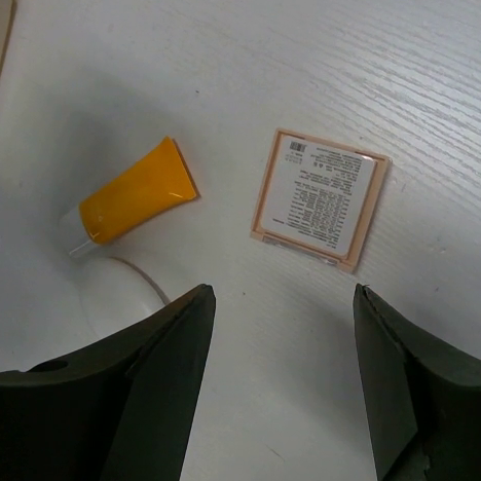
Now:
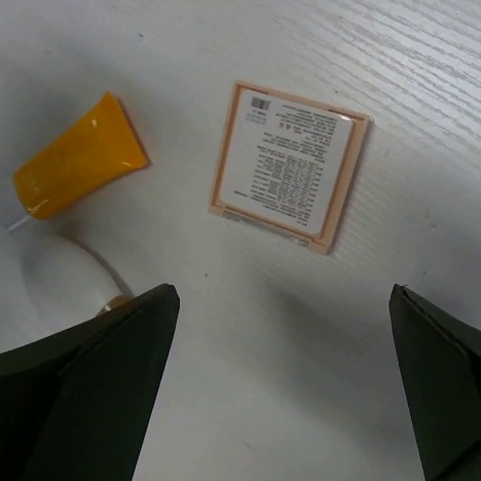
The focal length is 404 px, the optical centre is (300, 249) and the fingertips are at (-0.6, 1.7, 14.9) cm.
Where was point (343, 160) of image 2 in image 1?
[367, 193]
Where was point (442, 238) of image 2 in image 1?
[451, 259]
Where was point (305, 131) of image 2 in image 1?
[335, 169]
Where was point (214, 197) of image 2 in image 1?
[255, 224]
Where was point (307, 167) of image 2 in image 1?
[337, 198]
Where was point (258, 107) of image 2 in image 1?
[296, 149]
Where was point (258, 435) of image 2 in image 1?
[285, 444]
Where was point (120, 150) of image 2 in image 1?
[174, 184]
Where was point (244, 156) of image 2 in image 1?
[282, 190]
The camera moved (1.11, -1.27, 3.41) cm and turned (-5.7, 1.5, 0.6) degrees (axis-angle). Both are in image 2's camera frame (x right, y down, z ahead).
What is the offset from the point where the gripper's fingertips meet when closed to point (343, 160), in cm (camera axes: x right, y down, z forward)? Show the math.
Same point in image 1: (367, 193)
Lens distortion: small
Without the rotation = (367, 193) rotated by (5.7, -1.5, -0.6) degrees = (357, 151)
Shift in x = 357 - 343 = 14 px
Pixels from centre = 357 - 300 = 57 px
Depth = (focal length × move right - pixels from centre × move ahead) / shift = (404 × 1.11 - 57 × 3.41) / 14 = (448.44 - 194.37) / 14 = 254.07 / 14 = 18.1 cm
Right of the camera = (x - centre x) × depth / focal length = (343 - 300) × 18.1 / 404 = 1.9 cm
Down from the camera = (y - centre y) × depth / focal length = (160 - 249) × 18.1 / 404 = -4.0 cm
From the fingertips = (right, down, depth) - fingertips = (1.9, -4.0, 18.1) - (-0.6, 1.7, 14.9) = (2.5, -5.7, 3.2) cm
Would closing now pinch that exact spot? no
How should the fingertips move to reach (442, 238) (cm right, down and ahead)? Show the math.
Same point in image 1: (451, 259)
Lens distortion: small
Without the rotation = (451, 259) rotated by (5.7, -1.5, -0.6) degrees = (439, 217)
Shift in y = 217 - 238 = -21 px
Pixels from centre = 217 - 249 = -32 px
Depth = (focal length × move down - pixels from centre × move ahead) / shift = (404 × (-1.27) - (-32) × 3.41) / (-21) = (-513.08 - (-109.12)) / (-21) = -403.96 / (-21) = 19.2 cm
Right of the camera = (x - centre x) × depth / focal length = (442 - 300) × 19.2 / 404 = 6.7 cm
Down from the camera = (y - centre y) × depth / focal length = (238 - 249) × 19.2 / 404 = -0.5 cm
From the fingertips = (right, down, depth) - fingertips = (6.7, -0.5, 19.2) - (-0.6, 1.7, 14.9) = (7.3, -2.2, 4.3) cm
Would closing now pinch that exact spot? no
